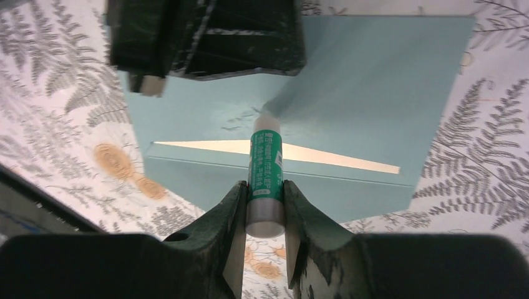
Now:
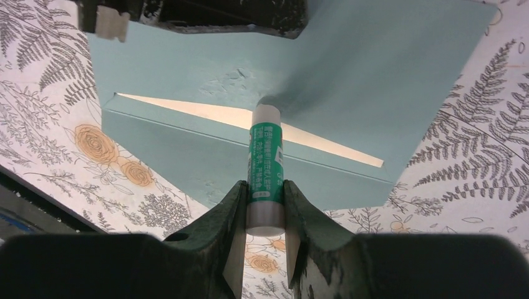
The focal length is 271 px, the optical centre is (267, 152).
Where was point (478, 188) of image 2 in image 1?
[461, 203]
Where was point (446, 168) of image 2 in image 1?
[432, 185]
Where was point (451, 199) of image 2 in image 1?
[438, 212]
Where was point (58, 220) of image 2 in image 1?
[76, 229]
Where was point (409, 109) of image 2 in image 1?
[396, 134]
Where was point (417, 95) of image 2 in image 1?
[403, 123]
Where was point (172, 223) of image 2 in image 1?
hidden
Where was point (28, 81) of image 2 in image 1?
[55, 106]
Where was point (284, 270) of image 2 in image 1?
[286, 275]
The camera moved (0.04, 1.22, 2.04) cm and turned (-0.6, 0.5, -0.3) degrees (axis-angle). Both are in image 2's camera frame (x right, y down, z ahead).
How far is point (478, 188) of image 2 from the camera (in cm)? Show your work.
In image 1: (461, 203)
Lens distortion: small
Without the rotation = (461, 203) rotated by (0.6, -0.5, 0.3) degrees = (457, 201)
Disparity in x = 457 - 478 = -21 px
Pixels from centre = 457 - 267 = 190 px
Depth = (focal length · move right - pixels from centre · move ahead) / disparity = (271 · 0.04 - 190 · 2.04) / (-21) = (10.84 - 387.6) / (-21) = -376.76 / (-21) = 17.9 cm
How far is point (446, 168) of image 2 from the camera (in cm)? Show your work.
In image 1: (432, 185)
Lens distortion: small
Without the rotation = (432, 185) rotated by (0.6, -0.5, 0.3) degrees = (428, 183)
Disparity in x = 428 - 446 = -18 px
Pixels from centre = 428 - 267 = 161 px
Depth = (focal length · move right - pixels from centre · move ahead) / disparity = (271 · 0.04 - 161 · 2.04) / (-18) = (10.84 - 328.44) / (-18) = -317.6 / (-18) = 17.6 cm
